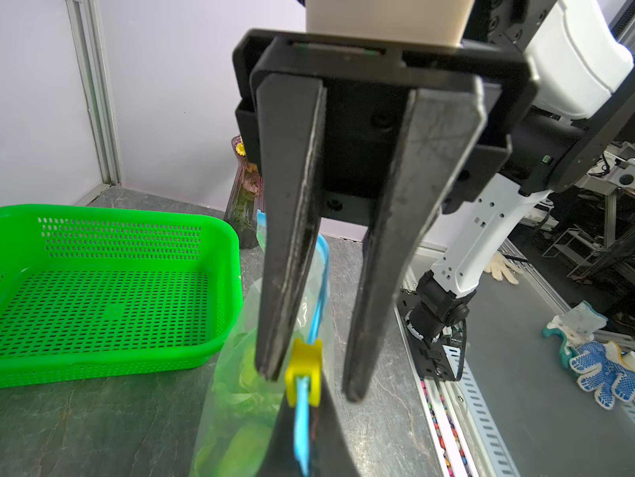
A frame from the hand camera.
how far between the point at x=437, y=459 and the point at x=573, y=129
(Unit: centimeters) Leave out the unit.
42.8
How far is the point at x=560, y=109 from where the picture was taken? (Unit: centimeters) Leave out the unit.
25.8
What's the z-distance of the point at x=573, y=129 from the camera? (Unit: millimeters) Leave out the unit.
287
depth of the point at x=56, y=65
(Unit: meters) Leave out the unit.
0.467
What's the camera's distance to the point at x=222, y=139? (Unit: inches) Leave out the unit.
24.7
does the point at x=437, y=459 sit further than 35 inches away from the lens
No.
